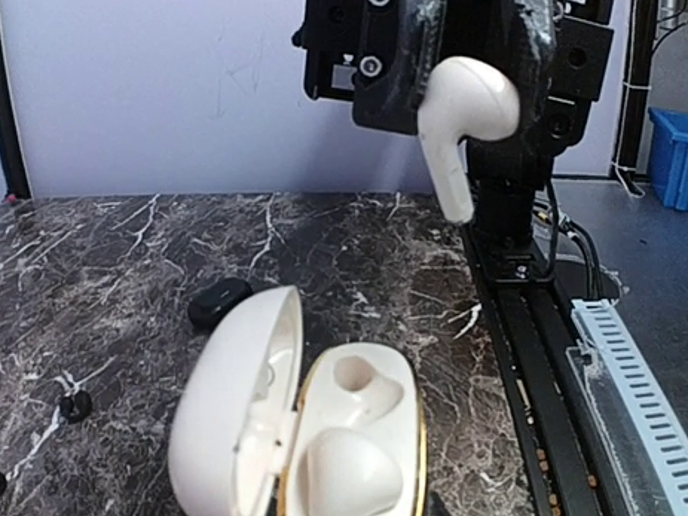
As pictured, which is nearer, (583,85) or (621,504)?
(583,85)

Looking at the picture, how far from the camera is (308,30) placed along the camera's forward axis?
0.158 meters

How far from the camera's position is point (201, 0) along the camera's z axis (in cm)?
63.9

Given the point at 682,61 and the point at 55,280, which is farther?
the point at 682,61

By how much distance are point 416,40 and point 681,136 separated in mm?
661

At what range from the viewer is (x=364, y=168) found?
74.9cm

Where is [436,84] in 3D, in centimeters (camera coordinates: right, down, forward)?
(1.6, -3.0, 8.5)

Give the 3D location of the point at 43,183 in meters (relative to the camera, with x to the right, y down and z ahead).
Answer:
(-0.537, -0.131, 0.797)

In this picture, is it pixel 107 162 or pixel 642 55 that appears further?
pixel 107 162

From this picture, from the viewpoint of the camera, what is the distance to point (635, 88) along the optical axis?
2.098ft

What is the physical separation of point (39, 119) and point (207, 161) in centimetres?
31.8

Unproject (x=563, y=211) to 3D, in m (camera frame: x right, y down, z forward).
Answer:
(0.281, -0.058, 0.609)

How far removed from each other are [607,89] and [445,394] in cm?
56.3

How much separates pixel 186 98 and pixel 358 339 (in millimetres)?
493

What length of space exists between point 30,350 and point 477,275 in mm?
431

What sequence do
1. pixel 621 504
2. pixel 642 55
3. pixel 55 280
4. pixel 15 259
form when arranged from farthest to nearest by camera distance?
pixel 642 55 → pixel 15 259 → pixel 55 280 → pixel 621 504

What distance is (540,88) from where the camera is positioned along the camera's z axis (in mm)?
82

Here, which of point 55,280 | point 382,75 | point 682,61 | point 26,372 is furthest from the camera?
point 682,61

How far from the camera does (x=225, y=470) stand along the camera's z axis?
0.210 ft

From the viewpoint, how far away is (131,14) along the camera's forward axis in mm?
649

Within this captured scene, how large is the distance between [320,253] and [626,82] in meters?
0.522

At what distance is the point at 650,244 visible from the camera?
53.1 centimetres

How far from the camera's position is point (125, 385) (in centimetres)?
36.3
